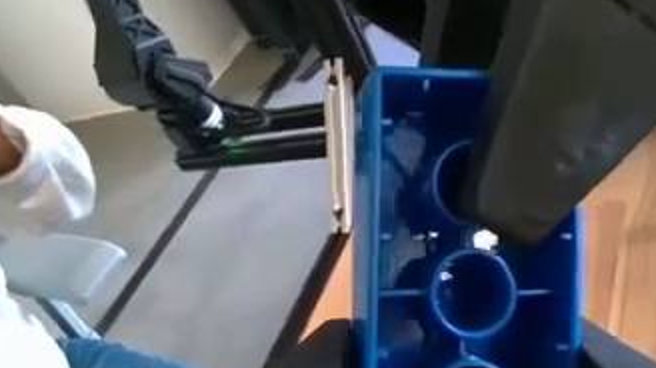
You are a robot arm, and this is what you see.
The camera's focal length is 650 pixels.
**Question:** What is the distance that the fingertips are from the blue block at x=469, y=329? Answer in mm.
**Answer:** 17 millimetres

